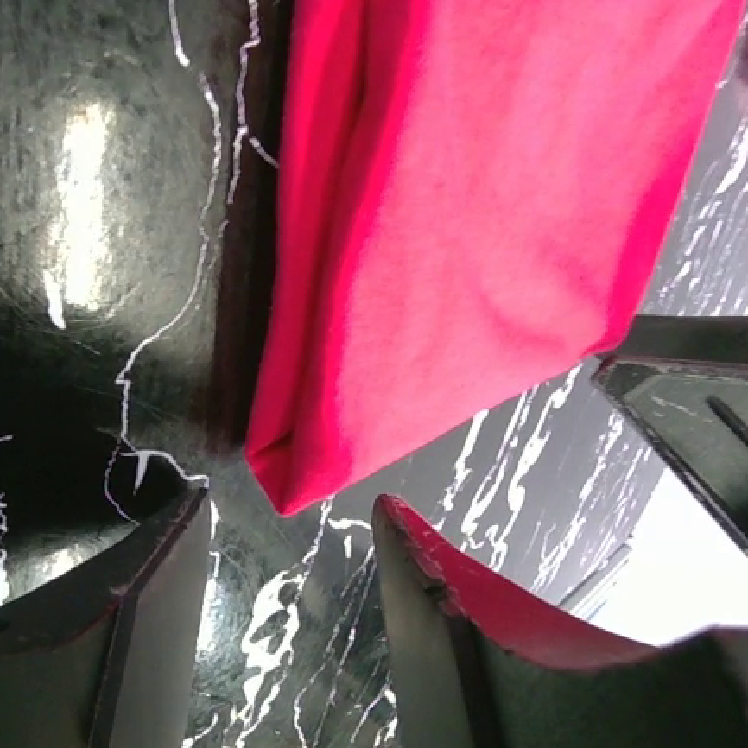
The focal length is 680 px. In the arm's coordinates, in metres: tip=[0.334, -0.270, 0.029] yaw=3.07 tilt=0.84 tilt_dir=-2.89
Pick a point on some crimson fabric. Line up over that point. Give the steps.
Crimson fabric: pixel (488, 154)
Spot straight below the gripper: (283, 503)
Offset right in the picture ≈ 0.062 m
Offset up in the picture ≈ 0.065 m
Picture right, in the arm's axes = (cos(yaw), sin(yaw)) = (cos(3.07), sin(3.07)) = (-0.997, 0.072)
Picture up, in the arm's axes = (-sin(yaw), cos(yaw)) = (-0.072, -0.997)
Move = offset right × picture right + offset up × picture up = 0.062 × (-0.997, 0.072) + 0.065 × (-0.072, -0.997) = (-0.066, -0.060) m
New position = tip + move = (0.334, -0.270) + (-0.066, -0.060) = (0.268, -0.330) m
Distance to move = √((-0.066)² + (-0.060)²) = 0.089 m
Lined up before moving (within 0.02 m)? 0.089 ≥ 0.02, so no
